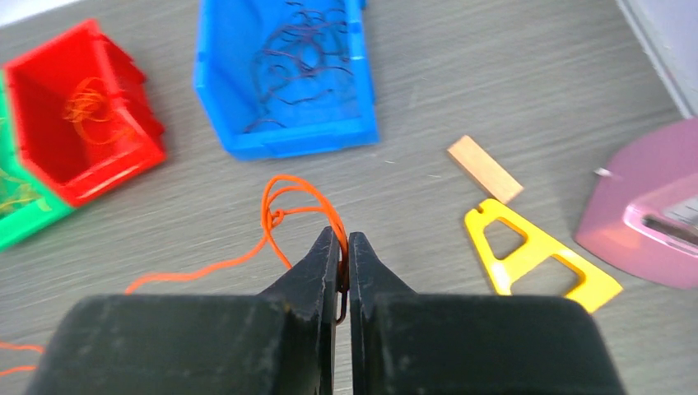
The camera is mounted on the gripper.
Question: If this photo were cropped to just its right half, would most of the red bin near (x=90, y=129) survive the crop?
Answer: no

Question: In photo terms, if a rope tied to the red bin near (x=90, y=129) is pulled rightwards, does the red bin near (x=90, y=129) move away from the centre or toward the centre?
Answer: toward the centre

